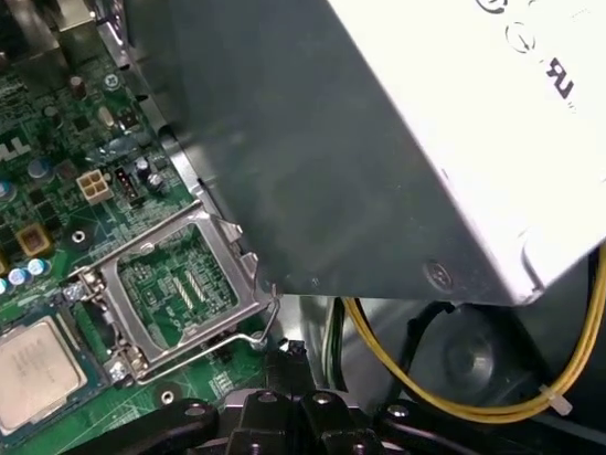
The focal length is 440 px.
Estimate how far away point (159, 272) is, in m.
0.186
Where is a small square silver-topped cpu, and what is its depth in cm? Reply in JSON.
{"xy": [25, 377], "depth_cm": 16.2}
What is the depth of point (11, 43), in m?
0.140
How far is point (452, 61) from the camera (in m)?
0.065
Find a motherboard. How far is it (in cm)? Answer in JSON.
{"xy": [70, 270], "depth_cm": 17.8}
